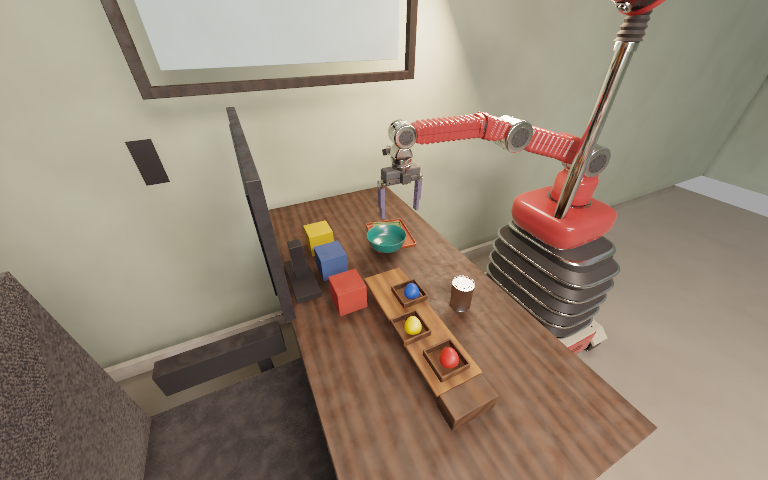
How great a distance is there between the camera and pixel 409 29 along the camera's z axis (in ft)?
3.580

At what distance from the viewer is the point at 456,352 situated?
0.714 meters

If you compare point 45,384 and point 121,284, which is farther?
point 121,284

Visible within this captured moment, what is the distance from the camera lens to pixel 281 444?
86.3cm

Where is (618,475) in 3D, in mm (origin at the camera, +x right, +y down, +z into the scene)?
(931, 935, 1196)

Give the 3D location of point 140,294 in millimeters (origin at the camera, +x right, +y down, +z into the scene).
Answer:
(-1116, 250, 1381)

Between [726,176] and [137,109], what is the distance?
17.171ft

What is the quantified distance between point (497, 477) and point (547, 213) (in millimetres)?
961

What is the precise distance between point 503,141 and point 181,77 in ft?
3.706

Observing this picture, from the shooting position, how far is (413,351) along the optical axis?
75.6 centimetres

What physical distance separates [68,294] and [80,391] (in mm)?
875

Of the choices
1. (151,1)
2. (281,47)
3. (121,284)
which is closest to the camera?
(151,1)

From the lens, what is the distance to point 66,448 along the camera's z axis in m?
0.586

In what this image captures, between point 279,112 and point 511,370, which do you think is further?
point 279,112

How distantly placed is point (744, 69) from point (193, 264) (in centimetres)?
460.9

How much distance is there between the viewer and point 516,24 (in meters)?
1.493

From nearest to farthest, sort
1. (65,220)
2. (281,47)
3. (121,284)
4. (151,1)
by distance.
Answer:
(151,1), (281,47), (65,220), (121,284)

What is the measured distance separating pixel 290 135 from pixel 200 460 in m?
1.164

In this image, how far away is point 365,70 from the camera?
1.297 m

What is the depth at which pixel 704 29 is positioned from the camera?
2152 mm

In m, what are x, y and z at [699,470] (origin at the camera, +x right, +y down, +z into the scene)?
(1.266, 0.925, 1.209)

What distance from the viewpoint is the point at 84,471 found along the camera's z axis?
61.3cm

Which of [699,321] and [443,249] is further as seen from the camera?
[699,321]
